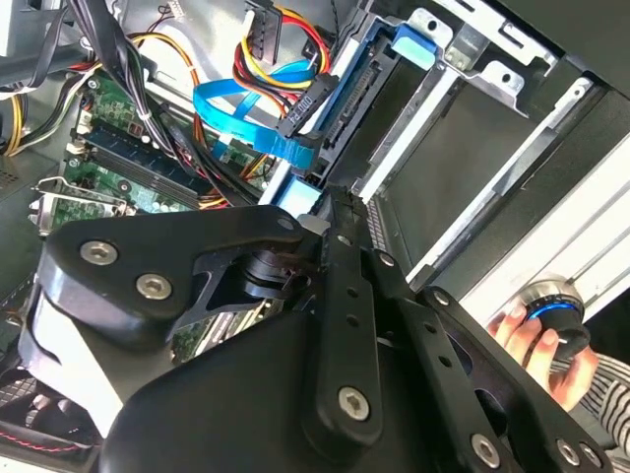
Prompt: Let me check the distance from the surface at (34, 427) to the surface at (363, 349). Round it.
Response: 33 cm.

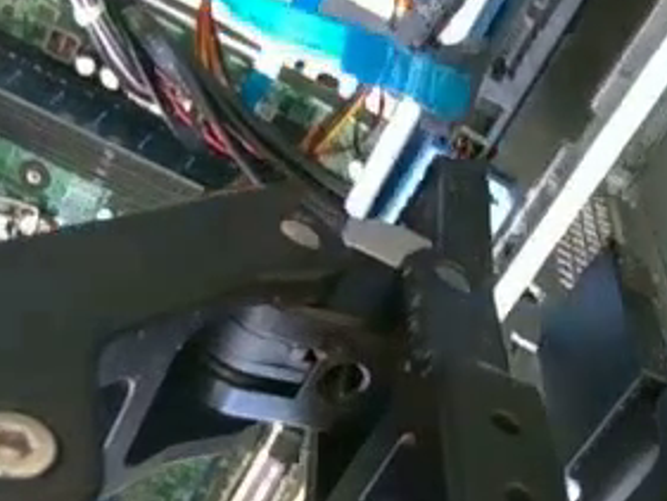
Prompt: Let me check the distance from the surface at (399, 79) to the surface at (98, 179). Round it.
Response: 22 cm.

